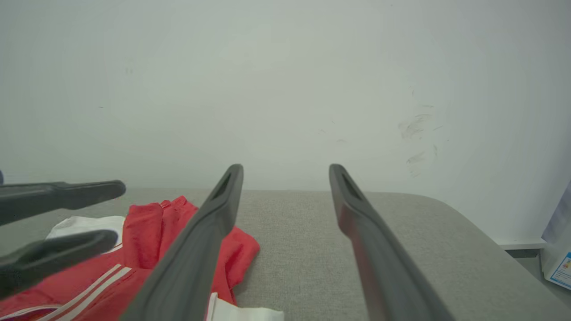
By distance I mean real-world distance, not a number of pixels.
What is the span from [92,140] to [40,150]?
19.8 centimetres

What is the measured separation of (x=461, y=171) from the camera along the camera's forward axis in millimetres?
607

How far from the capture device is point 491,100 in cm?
53.3

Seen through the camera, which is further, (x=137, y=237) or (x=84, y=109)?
(x=84, y=109)

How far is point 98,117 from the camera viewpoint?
58.8cm

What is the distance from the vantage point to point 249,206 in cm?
40.6

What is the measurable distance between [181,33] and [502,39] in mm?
758

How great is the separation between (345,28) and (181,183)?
0.603m

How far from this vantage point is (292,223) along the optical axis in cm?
35.4

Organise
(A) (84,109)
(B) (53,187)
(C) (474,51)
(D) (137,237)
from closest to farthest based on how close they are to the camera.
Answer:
1. (B) (53,187)
2. (D) (137,237)
3. (C) (474,51)
4. (A) (84,109)

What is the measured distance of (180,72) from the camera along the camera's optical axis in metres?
0.541

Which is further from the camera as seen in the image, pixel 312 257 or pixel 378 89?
pixel 378 89

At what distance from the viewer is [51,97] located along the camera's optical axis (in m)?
0.572

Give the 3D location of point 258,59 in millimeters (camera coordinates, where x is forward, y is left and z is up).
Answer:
(526, 61, 238)

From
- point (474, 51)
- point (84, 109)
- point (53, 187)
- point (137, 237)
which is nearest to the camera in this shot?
point (53, 187)

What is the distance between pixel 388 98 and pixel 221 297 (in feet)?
1.804

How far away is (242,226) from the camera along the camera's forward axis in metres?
0.342

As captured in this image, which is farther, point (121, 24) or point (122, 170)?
point (122, 170)

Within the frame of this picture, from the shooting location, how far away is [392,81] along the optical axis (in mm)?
531

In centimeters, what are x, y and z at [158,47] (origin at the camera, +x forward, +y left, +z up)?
(52.3, 30.8, 27.2)

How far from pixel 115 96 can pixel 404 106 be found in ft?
2.489

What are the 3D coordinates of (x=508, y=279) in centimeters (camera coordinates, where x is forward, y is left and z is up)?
(26.1, -29.0, -15.7)

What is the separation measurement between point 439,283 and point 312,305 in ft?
0.527
